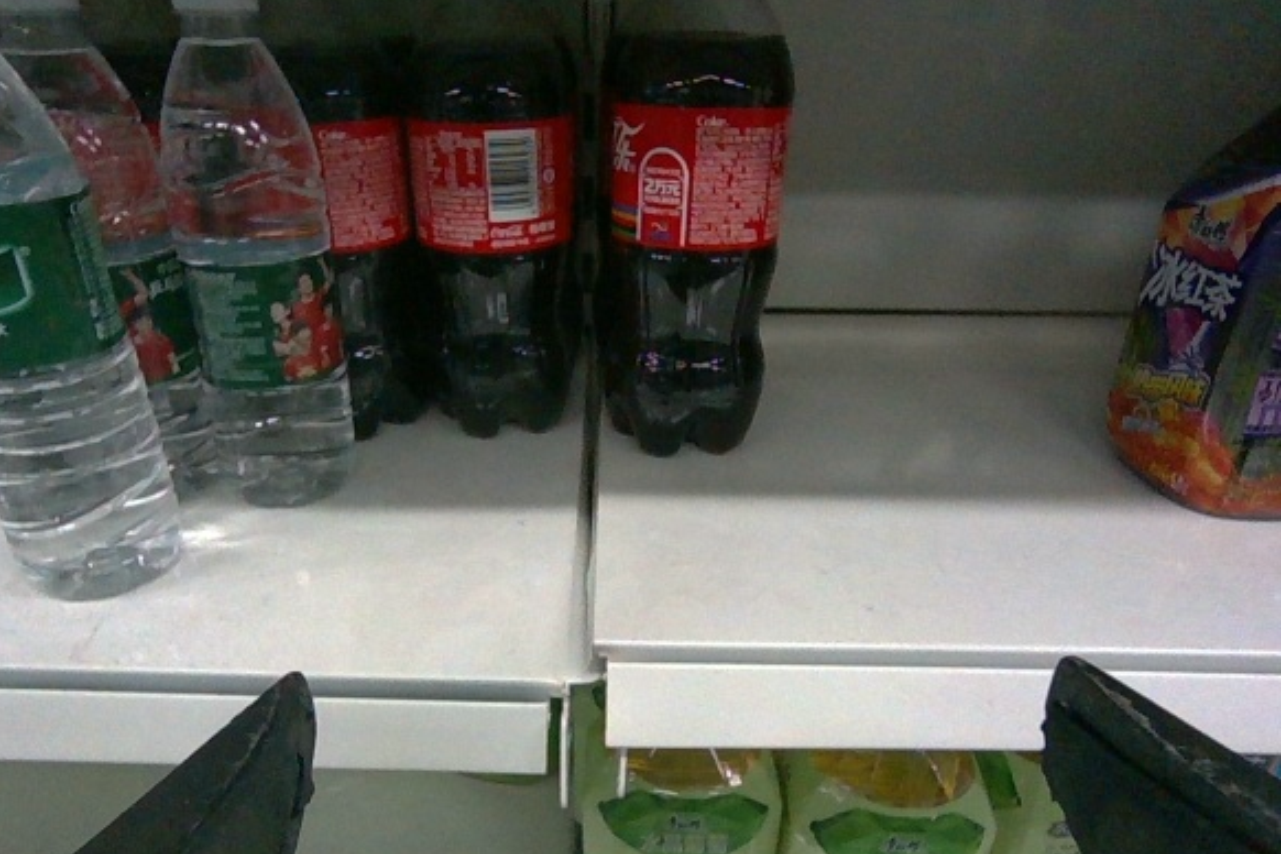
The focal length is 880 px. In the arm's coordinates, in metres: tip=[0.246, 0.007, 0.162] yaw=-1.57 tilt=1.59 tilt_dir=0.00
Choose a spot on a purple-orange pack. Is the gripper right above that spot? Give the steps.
Purple-orange pack: at (1205, 346)
Going straight down, the gripper lands: below the picture
Offset right in the picture: about 0.243 m
Offset up in the picture: about 0.276 m
Picture right, in the arm's axes = (cos(yaw), sin(yaw)) = (cos(-1.57), sin(-1.57)) = (0.001, -1.000)
Picture up, in the arm's axes = (-sin(yaw), cos(yaw)) = (1.000, 0.001)
Move = offset right * picture right + offset up * picture up = 0.243 * (0.001, -1.000) + 0.276 * (1.000, 0.001) = (0.276, -0.243) m
New position = tip + move = (0.246, 0.007) + (0.276, -0.243) = (0.522, -0.236) m
Length of the move = sqrt(0.276^2 + (-0.243)^2) = 0.368 m
Lined up (within 0.02 m)? 0.368 >= 0.02, so no
